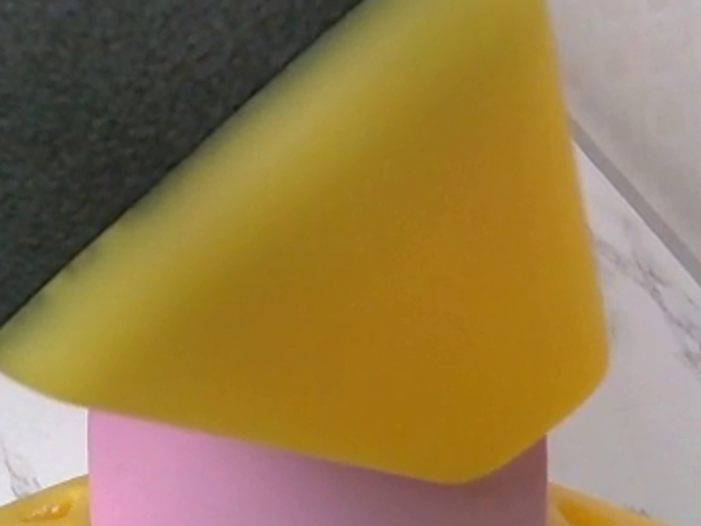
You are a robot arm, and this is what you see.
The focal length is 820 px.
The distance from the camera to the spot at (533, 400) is 6.3 centimetres.
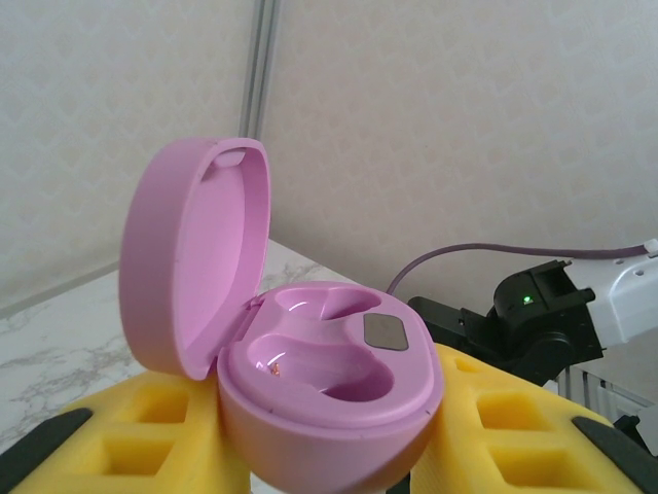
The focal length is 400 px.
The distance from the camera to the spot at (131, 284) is 5.3 centimetres.
